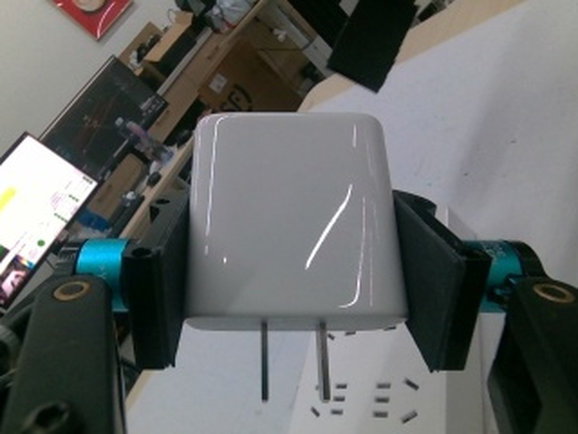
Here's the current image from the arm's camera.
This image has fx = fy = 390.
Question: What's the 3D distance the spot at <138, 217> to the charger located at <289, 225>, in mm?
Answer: Approx. 1429 mm

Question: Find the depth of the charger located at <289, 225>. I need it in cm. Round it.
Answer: Approx. 8 cm

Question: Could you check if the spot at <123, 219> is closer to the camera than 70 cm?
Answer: No

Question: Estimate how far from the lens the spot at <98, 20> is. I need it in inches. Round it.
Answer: Approx. 118 in

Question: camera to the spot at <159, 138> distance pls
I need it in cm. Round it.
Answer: Approx. 258 cm

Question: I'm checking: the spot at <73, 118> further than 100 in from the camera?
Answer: No

